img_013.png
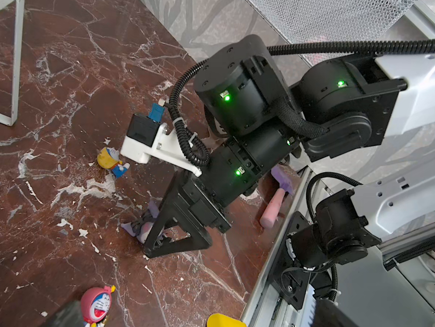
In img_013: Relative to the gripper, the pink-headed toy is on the left.
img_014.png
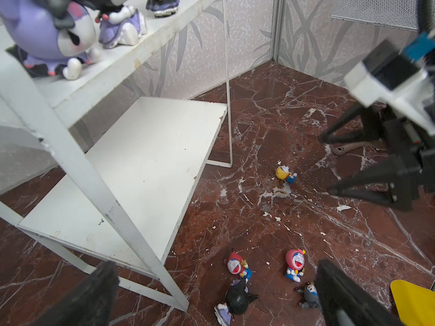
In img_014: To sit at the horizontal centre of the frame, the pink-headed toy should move left.
